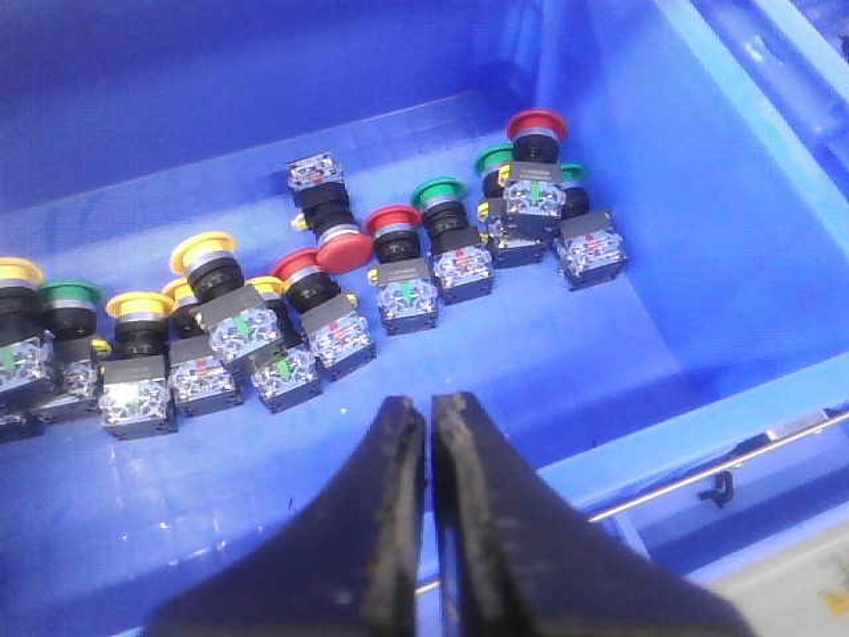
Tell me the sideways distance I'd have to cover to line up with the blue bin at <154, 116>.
Looks like 0.165 metres to the left.
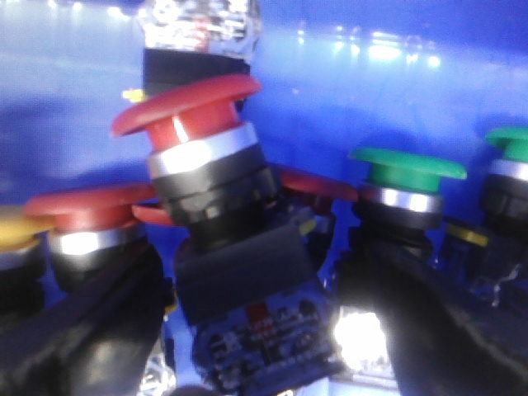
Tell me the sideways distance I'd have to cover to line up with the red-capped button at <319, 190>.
Looks like 0.017 metres to the right.
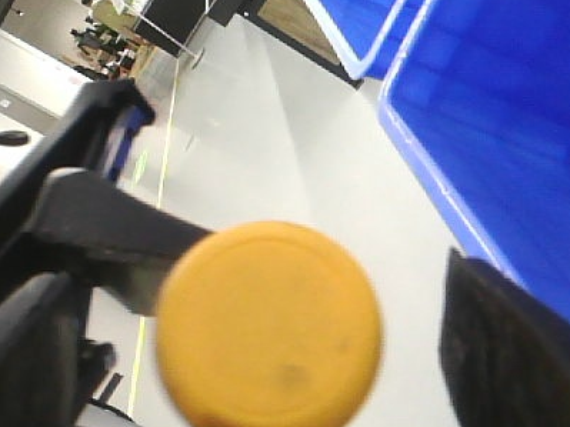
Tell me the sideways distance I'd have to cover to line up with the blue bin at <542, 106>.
Looks like 0.197 metres to the right.
